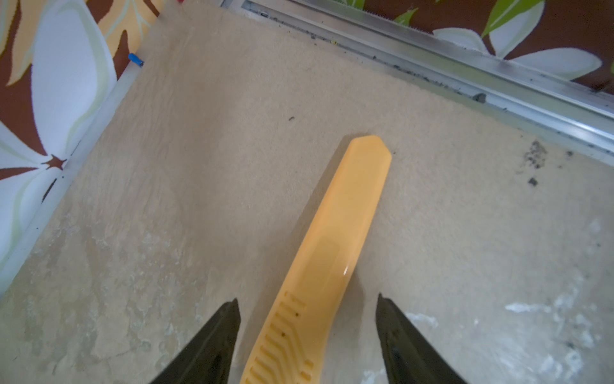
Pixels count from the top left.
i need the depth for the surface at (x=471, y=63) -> 17.0 centimetres
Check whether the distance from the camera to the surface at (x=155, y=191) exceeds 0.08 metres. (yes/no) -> yes
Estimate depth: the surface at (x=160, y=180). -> 14.5 centimetres
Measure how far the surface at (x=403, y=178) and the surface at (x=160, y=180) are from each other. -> 15.4 centimetres
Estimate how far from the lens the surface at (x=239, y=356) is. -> 11.7 centimetres
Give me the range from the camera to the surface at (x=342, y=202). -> 11.3 centimetres
